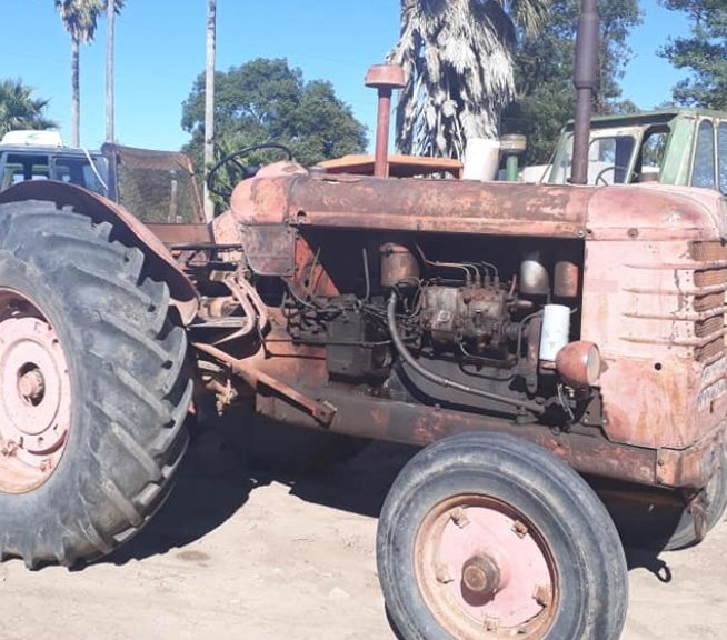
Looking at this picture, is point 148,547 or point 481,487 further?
point 148,547

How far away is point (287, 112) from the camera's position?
44031 mm

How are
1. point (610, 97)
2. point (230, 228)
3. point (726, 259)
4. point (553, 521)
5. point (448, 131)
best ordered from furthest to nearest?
point (610, 97) > point (448, 131) > point (230, 228) > point (726, 259) > point (553, 521)

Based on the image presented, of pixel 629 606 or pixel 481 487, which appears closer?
pixel 481 487

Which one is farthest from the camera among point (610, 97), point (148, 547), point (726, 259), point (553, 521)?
point (610, 97)

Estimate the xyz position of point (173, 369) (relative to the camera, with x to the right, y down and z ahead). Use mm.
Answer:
(-693, 180, 3193)

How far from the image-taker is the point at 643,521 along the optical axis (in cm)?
397

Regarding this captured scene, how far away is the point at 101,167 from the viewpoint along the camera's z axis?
633 centimetres

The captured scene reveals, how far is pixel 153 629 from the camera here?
305 centimetres

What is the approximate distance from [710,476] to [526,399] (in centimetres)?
67

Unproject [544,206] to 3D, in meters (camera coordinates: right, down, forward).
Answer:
(0.62, -0.39, 3.00)

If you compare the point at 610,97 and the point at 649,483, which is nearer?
the point at 649,483

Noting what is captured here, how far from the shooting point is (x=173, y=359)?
10.5ft

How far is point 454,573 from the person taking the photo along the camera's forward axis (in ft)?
9.52

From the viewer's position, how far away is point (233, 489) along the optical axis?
4.61m

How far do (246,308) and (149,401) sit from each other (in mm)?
756

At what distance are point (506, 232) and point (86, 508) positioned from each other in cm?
181

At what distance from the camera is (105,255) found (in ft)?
10.8

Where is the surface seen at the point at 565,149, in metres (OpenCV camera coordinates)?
(1.76, -1.49, 7.57)

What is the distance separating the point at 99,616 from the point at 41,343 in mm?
1140

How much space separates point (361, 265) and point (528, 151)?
20.4m

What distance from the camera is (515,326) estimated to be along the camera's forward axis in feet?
10.6

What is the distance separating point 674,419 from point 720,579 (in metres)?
1.31
